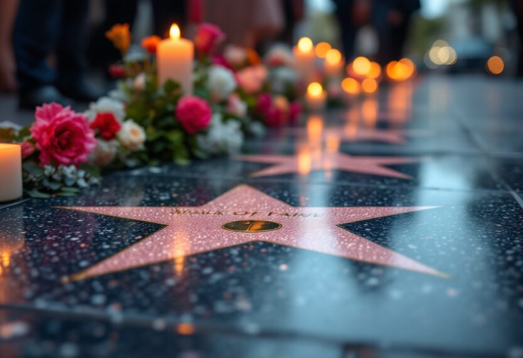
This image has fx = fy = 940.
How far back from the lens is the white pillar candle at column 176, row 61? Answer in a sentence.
I'd estimate 7.9 feet.
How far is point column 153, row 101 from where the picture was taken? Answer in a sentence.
That's 8.0 feet.
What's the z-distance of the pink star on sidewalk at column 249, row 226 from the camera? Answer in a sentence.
The pink star on sidewalk at column 249, row 226 sits about 5.6 feet away.
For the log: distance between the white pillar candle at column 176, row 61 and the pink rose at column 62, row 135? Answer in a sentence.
They're about 1.8 feet apart.
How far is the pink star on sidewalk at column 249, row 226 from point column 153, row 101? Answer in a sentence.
The distance is about 2.7 feet.
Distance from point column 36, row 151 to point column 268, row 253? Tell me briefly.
Estimated: 2.1 feet.
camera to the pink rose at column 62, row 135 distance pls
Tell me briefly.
Maybe 6.3 feet.
